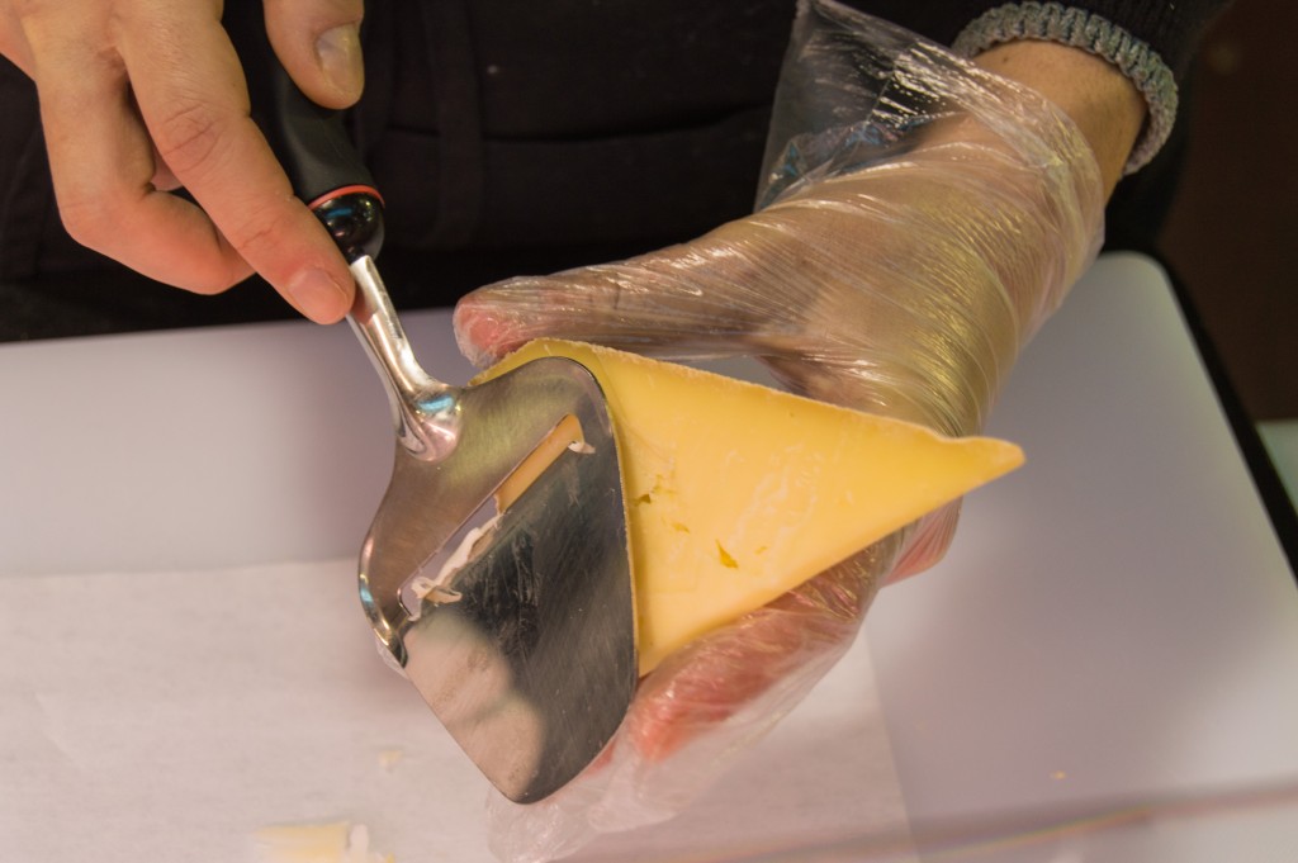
Q1. How far is the wedge of cheese from where the picture was taken, in millimeters? Answer in JSON.
A1. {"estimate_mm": 373}

Q2. What's the camera depth reading for the cheese crumb at (318, 844), in millimeters? Answer in JSON.
A2. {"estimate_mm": 427}

Q3. The black slicer handle — depth, in millimeters? Answer in JSON.
A3. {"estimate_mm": 412}

Q4. Which lies at the greater depth: pixel (1066, 383) or pixel (669, 677)? Answer in JSON.
A4. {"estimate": "pixel (1066, 383)"}

Q5. What's the distance from my viewpoint to the cheese slicer, in millimeters? Answer in JSON.
A5. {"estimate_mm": 407}

Q6. Under 900 mm from the camera, pixel (554, 384)? Answer in JSON.
A6. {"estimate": true}

Q7. Pixel (407, 536) — depth, in millimeters? Answer in JSON.
A7. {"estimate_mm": 413}

